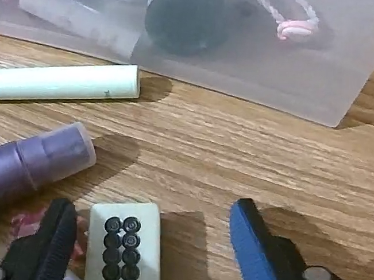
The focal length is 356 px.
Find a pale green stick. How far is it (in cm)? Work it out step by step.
Pixel: (42, 82)
Opposite edges: (40, 66), (41, 101)
Size in pixels = sqrt((41 - 40)^2 + (101 - 66)^2) = 35 px
Real size: about 1.7 cm
Depth = focal length * real size / size in pixels = 356 * 1.7 / 35 = 17.3 cm
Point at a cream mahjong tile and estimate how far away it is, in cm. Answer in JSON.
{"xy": [124, 251], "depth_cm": 10.8}
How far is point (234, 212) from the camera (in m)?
0.111
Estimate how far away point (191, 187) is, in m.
0.139
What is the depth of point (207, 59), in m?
0.151
